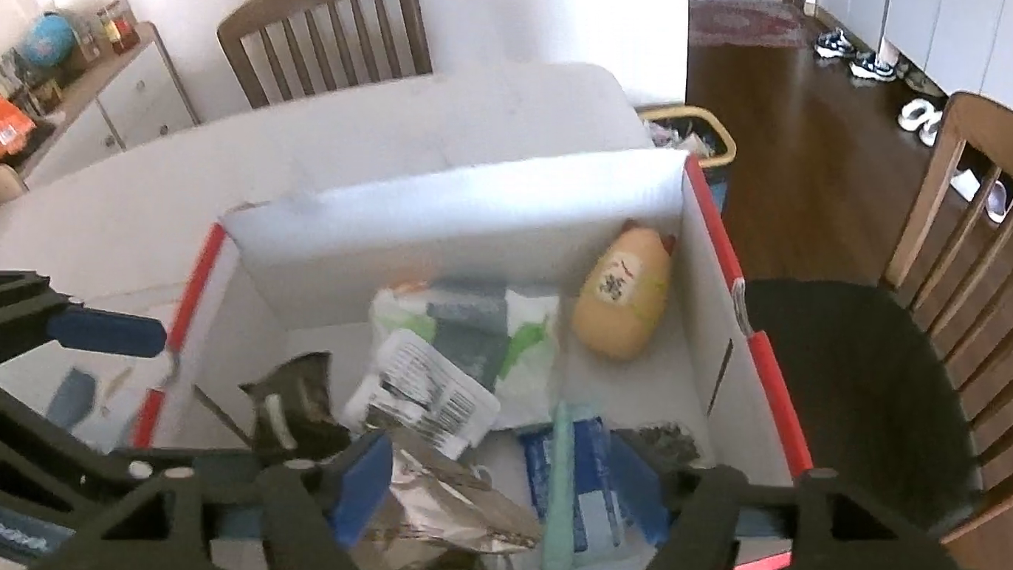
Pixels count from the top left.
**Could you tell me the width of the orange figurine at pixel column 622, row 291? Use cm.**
4.7

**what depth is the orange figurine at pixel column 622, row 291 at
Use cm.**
28.8

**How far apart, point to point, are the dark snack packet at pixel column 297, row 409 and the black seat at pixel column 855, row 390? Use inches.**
26.6

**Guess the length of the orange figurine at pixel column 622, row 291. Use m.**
0.077

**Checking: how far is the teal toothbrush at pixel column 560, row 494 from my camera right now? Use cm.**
26.2

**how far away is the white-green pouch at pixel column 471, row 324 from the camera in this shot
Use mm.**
295

